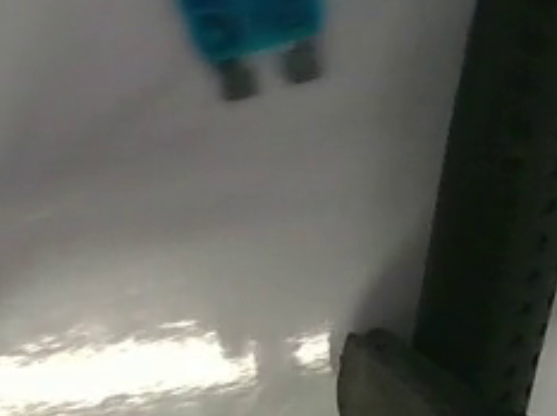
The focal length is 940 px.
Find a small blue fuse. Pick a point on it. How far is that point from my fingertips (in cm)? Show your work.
Where the fingertips would meet: pixel (123, 347), depth: about 14.9 cm
Small blue fuse: pixel (256, 5), depth: about 12.9 cm
Ahead = object depth - fingertip depth = 12.9 - 14.9 = -2.0 cm
Right of the fingertips: about 1.9 cm
Down from the fingertips: about -4.9 cm
Distance = sqrt(ahead^2 + right^2 + down^2) = sqrt((-2.0)^2 + 1.9^2 + (-4.9)^2) = 5.6 cm
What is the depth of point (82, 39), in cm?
13.4
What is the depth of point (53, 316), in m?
0.154
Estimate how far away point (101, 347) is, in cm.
15.6
